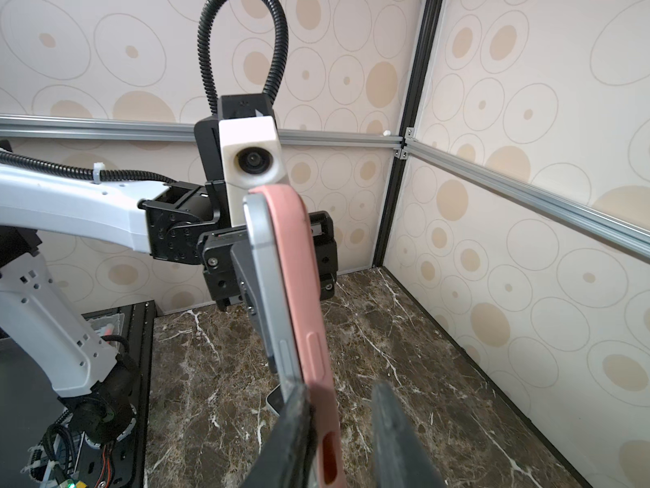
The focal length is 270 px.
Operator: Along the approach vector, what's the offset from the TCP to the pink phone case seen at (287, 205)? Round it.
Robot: 0.02 m
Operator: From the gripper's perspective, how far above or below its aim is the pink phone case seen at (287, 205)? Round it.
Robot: 0.06 m up
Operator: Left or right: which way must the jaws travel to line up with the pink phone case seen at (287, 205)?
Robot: Left
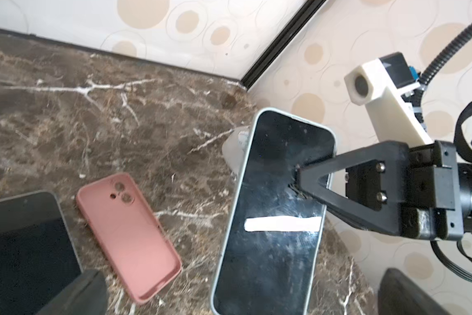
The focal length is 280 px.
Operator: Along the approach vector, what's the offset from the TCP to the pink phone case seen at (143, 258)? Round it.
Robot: 0.18 m
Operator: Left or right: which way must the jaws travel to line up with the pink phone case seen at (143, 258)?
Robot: Left
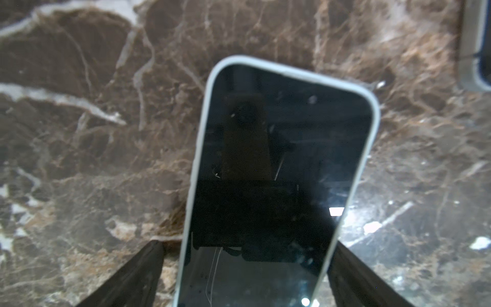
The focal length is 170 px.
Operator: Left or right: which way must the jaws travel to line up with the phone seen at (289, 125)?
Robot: Right
